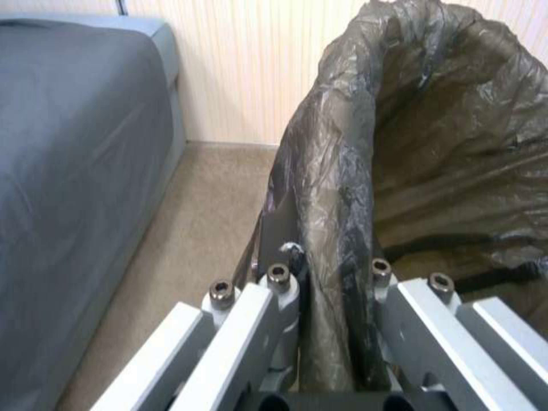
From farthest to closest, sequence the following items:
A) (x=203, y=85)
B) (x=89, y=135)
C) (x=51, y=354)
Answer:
1. (x=203, y=85)
2. (x=89, y=135)
3. (x=51, y=354)

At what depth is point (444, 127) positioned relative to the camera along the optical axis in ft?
0.68

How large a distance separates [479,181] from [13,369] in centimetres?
47.5

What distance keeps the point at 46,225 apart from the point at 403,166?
40.8 centimetres

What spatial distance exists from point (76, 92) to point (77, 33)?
0.25 meters

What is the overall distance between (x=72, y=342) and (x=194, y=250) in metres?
0.27

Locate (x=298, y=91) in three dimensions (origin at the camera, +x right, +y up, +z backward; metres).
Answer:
(0.069, 0.241, -0.780)

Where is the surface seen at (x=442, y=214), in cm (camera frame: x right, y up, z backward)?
(13.4, -0.4, -22.3)

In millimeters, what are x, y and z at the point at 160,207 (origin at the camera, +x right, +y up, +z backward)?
(-292, 0, -728)

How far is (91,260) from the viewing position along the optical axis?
426 millimetres

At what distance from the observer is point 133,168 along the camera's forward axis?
530mm

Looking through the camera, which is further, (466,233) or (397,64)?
(466,233)

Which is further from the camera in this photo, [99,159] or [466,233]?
[99,159]

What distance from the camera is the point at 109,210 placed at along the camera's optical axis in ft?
1.53

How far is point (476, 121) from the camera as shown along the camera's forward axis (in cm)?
19.8

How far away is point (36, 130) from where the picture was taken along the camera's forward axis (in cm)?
36.9

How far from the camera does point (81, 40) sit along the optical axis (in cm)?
57.7

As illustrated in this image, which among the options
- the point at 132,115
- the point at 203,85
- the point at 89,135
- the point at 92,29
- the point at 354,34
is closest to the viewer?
the point at 354,34

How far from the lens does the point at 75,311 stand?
0.40 meters

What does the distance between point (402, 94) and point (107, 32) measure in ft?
2.14

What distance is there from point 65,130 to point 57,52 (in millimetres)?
239

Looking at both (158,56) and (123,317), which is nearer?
(123,317)

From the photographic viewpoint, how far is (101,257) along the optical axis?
0.45 m
